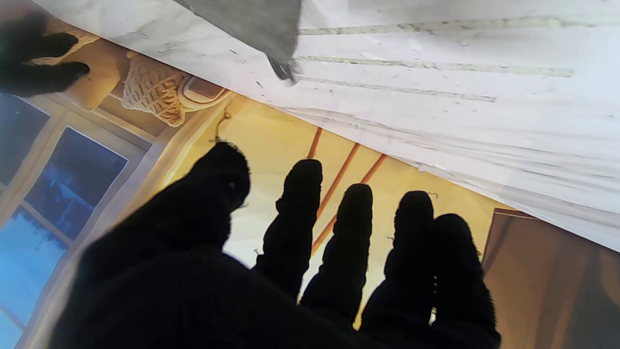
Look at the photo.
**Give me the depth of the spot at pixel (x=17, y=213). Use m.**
Around 0.64 metres

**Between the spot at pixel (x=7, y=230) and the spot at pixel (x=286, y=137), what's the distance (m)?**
Around 0.72 metres

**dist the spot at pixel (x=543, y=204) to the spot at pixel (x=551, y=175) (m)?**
Around 0.13 metres

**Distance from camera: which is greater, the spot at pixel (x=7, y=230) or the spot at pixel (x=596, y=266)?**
The spot at pixel (x=7, y=230)

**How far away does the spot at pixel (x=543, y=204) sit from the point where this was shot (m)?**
Around 0.42 metres

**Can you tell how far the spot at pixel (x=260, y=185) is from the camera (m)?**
Around 0.56 metres

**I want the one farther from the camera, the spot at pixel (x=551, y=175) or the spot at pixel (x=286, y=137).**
The spot at pixel (x=286, y=137)

